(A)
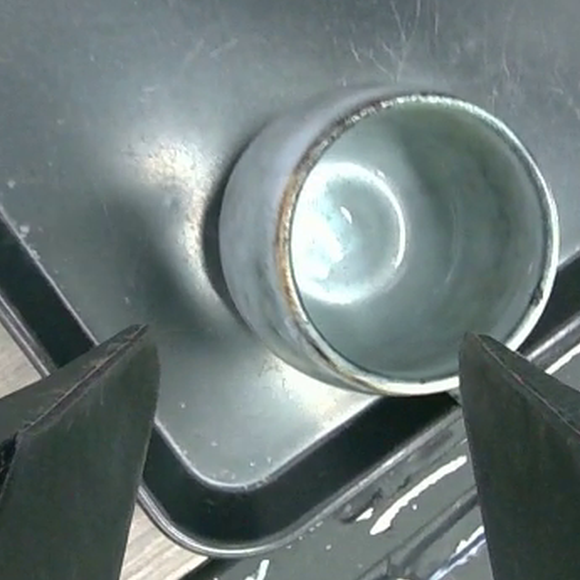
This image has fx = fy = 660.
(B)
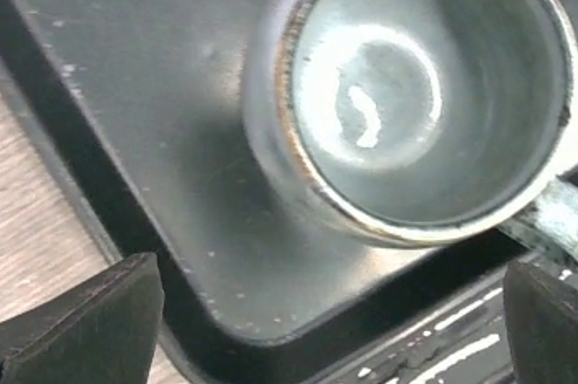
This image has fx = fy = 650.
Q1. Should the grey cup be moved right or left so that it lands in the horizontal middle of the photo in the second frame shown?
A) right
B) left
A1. B

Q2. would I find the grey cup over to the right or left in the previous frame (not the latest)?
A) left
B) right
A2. B

